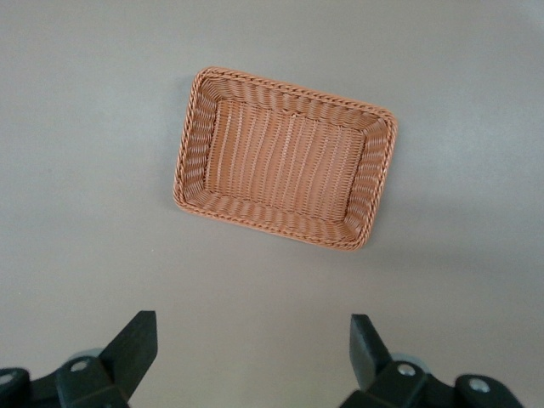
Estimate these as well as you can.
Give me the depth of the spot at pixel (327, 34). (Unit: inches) 22.5in
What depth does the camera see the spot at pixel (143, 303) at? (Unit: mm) 657mm
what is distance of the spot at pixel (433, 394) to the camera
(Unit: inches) 3.9in
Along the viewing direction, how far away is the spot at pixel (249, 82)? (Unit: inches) 21.0in
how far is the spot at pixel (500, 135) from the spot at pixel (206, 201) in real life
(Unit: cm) 54.0cm
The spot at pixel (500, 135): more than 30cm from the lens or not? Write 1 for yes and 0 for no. 1
